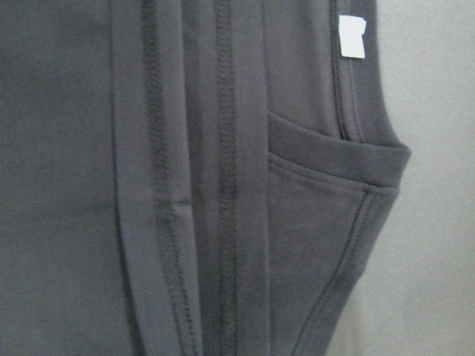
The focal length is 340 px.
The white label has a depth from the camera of 6 inches.
